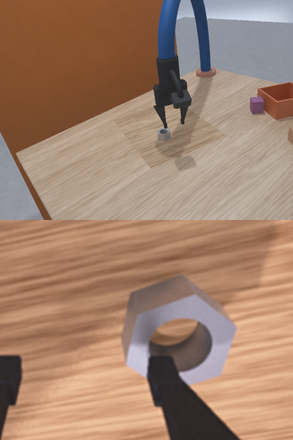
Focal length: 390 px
[INFO] more distant: the spot at pixel x=68, y=398 or the nut near x=173, y=303: the spot at pixel x=68, y=398
[INFO] the spot at pixel x=86, y=238 distance from lens: 5.9 in
[INFO] the spot at pixel x=247, y=262 z distance from camera: 6.5 in
[INFO] distance camera to the spot at pixel x=255, y=235: 6.3 in
[INFO] the spot at pixel x=234, y=289 distance from viewpoint: 6.7 in
[INFO] measured distance the spot at pixel x=247, y=262 to the nut near x=173, y=303: 1.6 in
